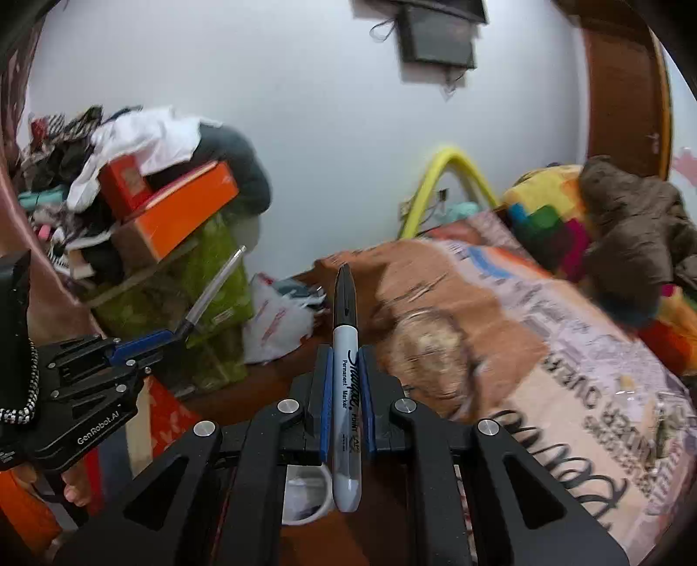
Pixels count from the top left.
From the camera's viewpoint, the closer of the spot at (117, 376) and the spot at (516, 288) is the spot at (117, 376).
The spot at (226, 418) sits 31.1 inches from the camera.
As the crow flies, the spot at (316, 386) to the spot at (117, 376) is 4.9 inches.
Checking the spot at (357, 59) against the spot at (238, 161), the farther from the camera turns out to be the spot at (357, 59).
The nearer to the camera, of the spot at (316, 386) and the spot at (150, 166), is the spot at (316, 386).
